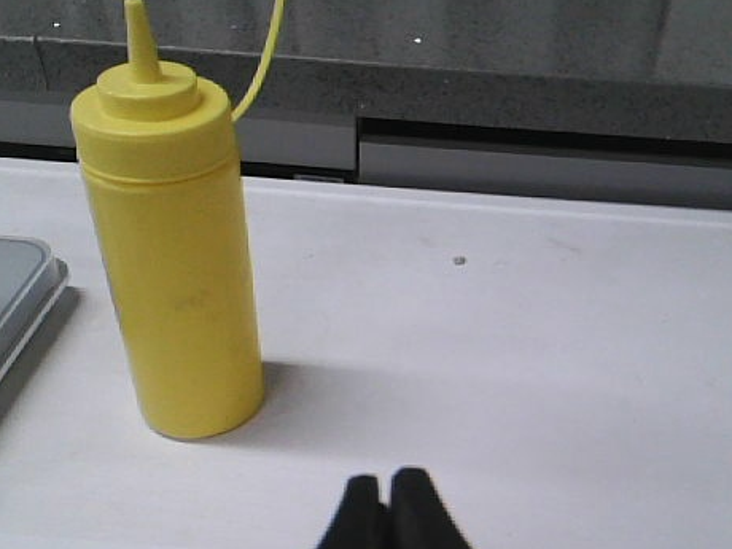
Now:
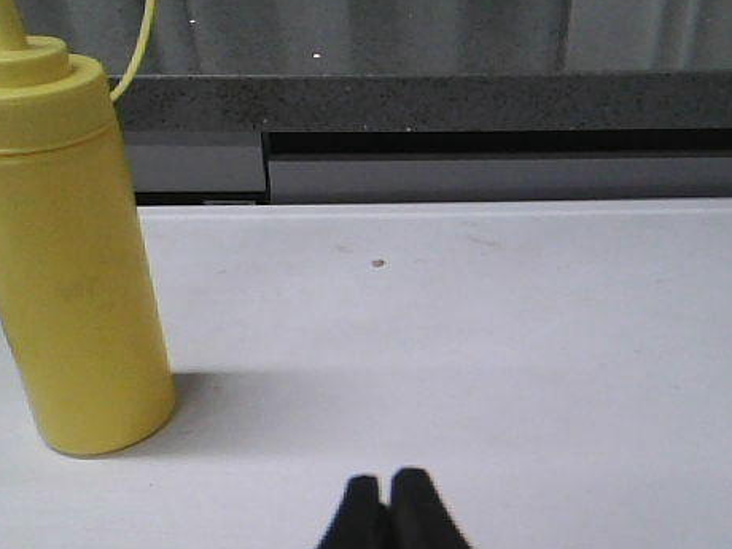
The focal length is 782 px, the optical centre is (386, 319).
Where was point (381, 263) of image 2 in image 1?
[462, 261]
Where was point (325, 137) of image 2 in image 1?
[417, 123]
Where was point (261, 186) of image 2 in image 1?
[351, 165]
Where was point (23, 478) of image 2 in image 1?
[126, 455]
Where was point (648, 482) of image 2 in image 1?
[705, 527]
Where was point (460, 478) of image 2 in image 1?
[524, 501]
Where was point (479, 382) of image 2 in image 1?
[549, 402]
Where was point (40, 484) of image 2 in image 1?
[141, 464]
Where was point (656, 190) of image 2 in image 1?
out of view
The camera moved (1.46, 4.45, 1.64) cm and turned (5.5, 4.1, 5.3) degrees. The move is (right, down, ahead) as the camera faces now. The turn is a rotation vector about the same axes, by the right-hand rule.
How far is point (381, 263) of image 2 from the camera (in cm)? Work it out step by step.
Match in image 1: (462, 261)
Lens distortion: small
Without the rotation = (462, 261) rotated by (-5.5, -4.1, -5.3) degrees = (404, 332)
Disparity in y = 332 - 263 = 69 px
Pixels from centre = 332 - 319 = 13 px
Depth = (focal length × move down - pixels from centre × move ahead) / disparity = (782 × 4.45 - 13 × 1.64) / 69 = (3479.9 - 21.32) / 69 = 3458.58 / 69 = 50.1 cm
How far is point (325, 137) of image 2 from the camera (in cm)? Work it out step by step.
Match in image 1: (417, 123)
Lens distortion: small
Without the rotation = (417, 123) rotated by (-5.5, -4.1, -5.3) degrees = (347, 202)
Disparity in y = 202 - 137 = 65 px
Pixels from centre = 202 - 319 = -117 px
Depth = (focal length × move down - pixels from centre × move ahead) / disparity = (782 × 4.45 - (-117) × 1.64) / 65 = (3479.9 - (-191.88)) / 65 = 3671.78 / 65 = 56.5 cm
